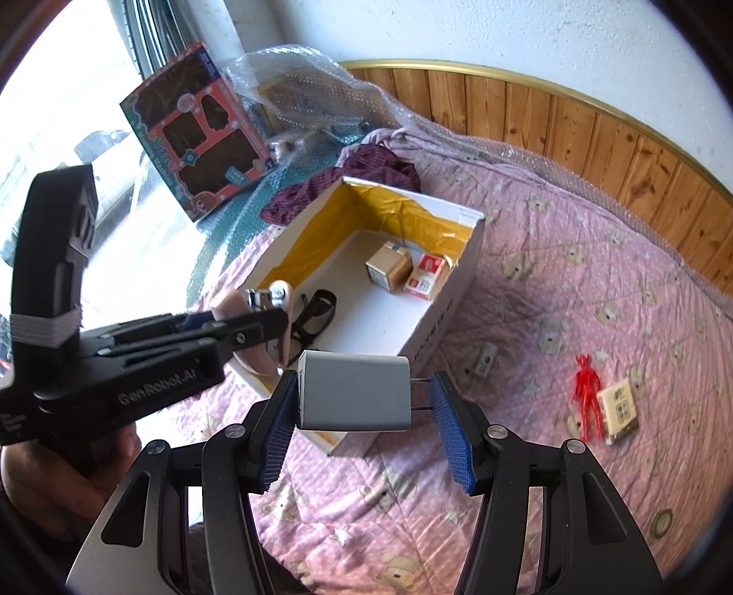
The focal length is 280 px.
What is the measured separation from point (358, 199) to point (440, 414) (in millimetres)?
383

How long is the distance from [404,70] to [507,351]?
616mm

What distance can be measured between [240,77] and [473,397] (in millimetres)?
942

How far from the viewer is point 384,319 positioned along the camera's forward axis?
39.5 cm

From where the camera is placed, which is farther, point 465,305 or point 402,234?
point 402,234

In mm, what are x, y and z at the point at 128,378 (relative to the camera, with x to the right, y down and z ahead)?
(-76, 24, 65)

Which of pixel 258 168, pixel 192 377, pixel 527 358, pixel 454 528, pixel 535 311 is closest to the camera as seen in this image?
pixel 192 377

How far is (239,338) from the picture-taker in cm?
13.2

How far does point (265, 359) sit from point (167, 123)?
2.549ft

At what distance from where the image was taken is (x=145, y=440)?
35.9 centimetres

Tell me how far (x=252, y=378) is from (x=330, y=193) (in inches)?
11.06

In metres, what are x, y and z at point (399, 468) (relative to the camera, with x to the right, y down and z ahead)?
(0.041, 0.191, 0.284)

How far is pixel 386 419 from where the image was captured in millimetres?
99

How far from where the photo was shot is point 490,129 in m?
0.476

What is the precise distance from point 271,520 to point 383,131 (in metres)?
0.816

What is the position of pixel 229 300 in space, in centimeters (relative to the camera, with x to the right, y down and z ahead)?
(-7.3, -0.1, 14.3)

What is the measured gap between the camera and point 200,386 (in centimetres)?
8.9

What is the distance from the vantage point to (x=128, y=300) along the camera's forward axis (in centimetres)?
58.8

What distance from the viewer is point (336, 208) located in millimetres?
421

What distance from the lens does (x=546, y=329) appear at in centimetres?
33.2

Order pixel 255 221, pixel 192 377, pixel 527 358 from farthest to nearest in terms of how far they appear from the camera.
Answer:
pixel 255 221
pixel 527 358
pixel 192 377

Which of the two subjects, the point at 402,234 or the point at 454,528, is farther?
the point at 402,234

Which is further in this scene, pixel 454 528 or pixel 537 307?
pixel 537 307
